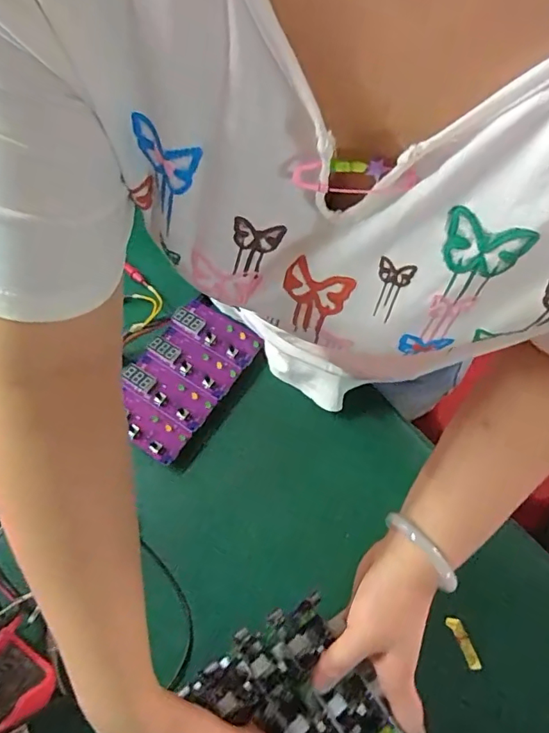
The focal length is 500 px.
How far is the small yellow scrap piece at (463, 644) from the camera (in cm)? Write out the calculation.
Edge pixels: (450, 616), (478, 671)
True size ~ 5.9 cm
Size in the image = sqrt((478 - 450)**2 + (671 - 616)**2) = 62 px
Depth = focal length * true size / size in the image = 500 * 5.9 / 62 = 47.6 cm
